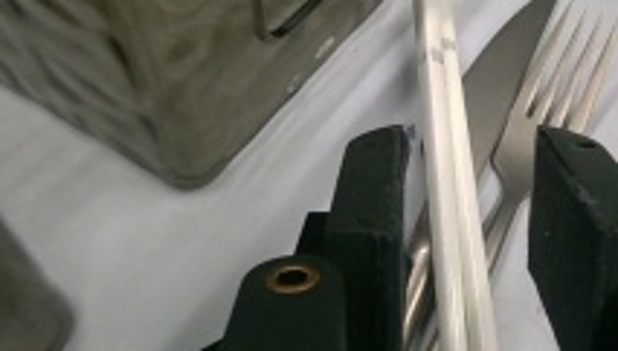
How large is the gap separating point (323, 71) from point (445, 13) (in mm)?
48

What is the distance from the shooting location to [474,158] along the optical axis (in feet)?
0.608

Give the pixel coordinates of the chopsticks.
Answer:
(448, 126)

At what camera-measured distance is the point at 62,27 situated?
0.489ft

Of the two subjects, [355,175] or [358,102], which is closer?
[355,175]

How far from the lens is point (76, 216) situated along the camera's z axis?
18.4 centimetres

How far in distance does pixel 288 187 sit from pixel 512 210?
2.55 inches

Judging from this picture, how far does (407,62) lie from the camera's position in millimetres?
209

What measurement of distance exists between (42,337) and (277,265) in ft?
0.332

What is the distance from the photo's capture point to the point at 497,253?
17.0 cm

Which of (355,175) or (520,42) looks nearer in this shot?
(355,175)

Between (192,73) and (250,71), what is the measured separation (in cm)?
2.2

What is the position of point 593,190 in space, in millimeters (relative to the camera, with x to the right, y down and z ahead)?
(37, 2, 78)

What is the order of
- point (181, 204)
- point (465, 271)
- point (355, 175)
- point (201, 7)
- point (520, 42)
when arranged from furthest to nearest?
point (520, 42)
point (181, 204)
point (465, 271)
point (201, 7)
point (355, 175)

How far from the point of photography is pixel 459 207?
172mm

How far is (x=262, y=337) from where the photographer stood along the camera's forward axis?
64 mm

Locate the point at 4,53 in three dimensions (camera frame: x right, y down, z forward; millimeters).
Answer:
(-82, -34, 187)

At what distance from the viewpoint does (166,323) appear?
0.166 meters
